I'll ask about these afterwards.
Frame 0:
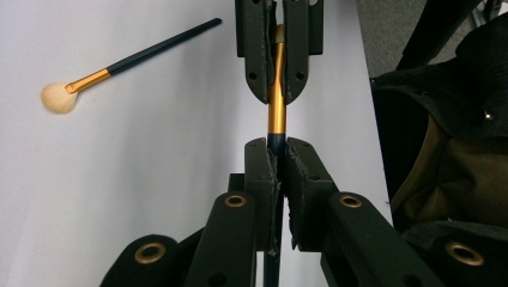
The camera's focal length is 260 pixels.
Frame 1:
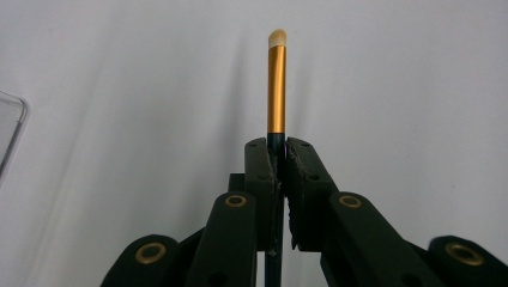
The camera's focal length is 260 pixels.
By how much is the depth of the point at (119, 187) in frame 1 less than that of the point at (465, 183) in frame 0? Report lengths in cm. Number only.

11.0

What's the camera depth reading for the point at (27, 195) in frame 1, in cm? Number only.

14.3

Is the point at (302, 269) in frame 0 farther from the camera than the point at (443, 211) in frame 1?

Yes.

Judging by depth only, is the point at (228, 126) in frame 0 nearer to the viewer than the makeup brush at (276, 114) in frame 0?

No.

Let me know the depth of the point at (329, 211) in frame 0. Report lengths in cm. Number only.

7.0

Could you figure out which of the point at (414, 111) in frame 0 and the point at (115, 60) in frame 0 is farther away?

point at (414, 111) in frame 0

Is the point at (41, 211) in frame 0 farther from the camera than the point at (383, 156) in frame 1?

Yes.

